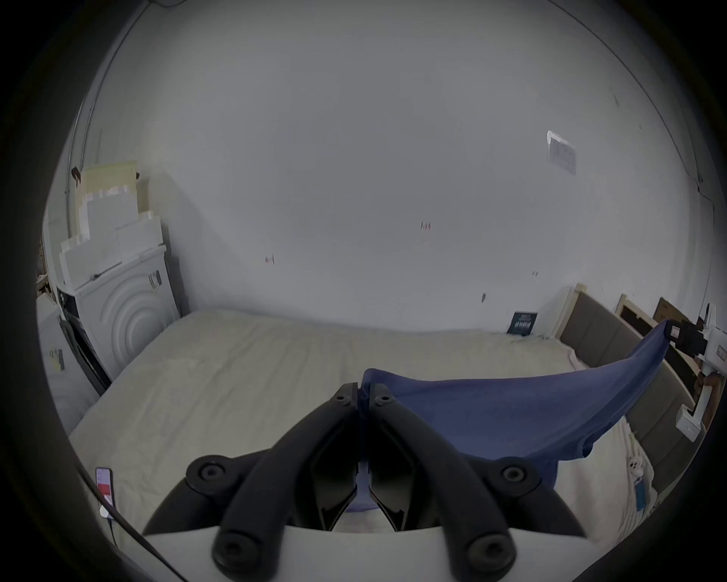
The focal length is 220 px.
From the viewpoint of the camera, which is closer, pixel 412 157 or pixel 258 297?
pixel 412 157

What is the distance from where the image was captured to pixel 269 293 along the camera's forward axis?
942 mm

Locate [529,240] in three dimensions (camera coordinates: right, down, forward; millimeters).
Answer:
(755, -235, 773)

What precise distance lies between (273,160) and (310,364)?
0.791m

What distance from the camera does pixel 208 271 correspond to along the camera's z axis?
0.914m

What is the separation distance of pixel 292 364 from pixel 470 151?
1.025 metres

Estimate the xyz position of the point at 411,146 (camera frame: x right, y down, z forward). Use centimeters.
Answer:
(17.5, -54.0, 66.7)

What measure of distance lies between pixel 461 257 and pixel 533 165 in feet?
1.848

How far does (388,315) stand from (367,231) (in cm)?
37.6

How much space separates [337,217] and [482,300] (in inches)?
29.24

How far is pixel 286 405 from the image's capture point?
51.6 centimetres

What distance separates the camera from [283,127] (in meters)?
0.647

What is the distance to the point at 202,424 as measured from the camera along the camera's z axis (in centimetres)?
38.8

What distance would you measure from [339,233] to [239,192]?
1.594 ft

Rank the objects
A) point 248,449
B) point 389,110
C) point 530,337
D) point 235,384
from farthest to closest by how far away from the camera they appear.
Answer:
point 530,337, point 389,110, point 235,384, point 248,449

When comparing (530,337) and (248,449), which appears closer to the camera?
(248,449)

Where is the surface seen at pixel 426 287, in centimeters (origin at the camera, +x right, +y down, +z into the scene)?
(26.6, -1.9, 89.0)

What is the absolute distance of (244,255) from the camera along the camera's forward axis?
874mm

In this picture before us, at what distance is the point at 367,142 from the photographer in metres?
0.671

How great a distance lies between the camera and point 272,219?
0.807 meters

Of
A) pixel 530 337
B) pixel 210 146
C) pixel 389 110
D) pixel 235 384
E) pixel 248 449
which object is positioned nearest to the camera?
pixel 248 449

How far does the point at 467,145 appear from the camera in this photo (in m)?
0.644

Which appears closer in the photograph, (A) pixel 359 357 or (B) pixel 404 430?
(B) pixel 404 430
